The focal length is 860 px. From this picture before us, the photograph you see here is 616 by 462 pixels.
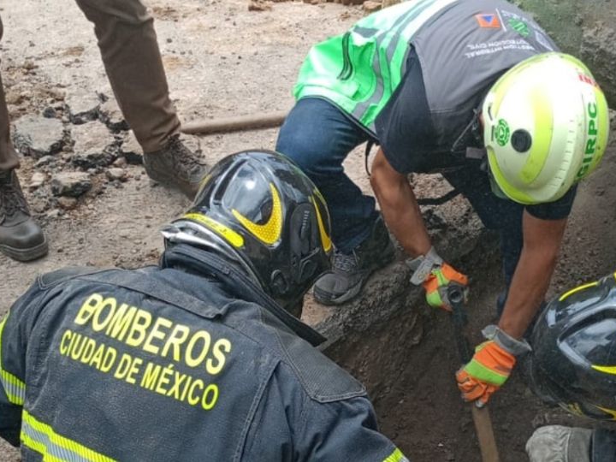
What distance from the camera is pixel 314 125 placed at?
132 inches

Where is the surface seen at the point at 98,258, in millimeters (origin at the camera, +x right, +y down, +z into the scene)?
(-880, 117, 3687)

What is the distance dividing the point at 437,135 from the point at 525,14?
61 cm

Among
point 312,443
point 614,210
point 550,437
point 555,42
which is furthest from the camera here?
point 614,210

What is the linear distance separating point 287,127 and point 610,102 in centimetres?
128

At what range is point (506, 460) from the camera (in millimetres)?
3810

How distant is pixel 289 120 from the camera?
344 cm

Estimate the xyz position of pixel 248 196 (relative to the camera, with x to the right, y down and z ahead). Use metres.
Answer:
(-0.14, -0.08, 2.11)

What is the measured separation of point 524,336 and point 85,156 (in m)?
2.29

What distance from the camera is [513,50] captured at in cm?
285

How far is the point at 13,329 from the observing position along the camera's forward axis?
2.06 meters

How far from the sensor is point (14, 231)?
365 cm

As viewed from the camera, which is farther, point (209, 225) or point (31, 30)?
point (31, 30)

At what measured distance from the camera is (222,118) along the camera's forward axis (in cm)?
467

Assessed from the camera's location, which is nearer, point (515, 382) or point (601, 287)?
point (601, 287)

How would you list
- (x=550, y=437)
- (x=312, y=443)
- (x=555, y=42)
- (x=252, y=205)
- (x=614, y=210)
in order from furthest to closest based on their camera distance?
(x=614, y=210) > (x=555, y=42) > (x=550, y=437) > (x=252, y=205) > (x=312, y=443)

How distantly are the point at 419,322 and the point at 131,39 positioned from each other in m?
1.71

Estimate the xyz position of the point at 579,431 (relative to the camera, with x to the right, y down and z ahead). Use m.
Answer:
(0.85, 0.63, 2.68)

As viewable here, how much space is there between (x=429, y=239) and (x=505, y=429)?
1.02 metres

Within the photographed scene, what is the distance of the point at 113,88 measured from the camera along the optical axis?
382cm

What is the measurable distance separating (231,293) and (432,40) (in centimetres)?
141

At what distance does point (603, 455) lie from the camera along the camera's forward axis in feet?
8.27

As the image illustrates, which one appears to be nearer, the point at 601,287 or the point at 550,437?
the point at 601,287
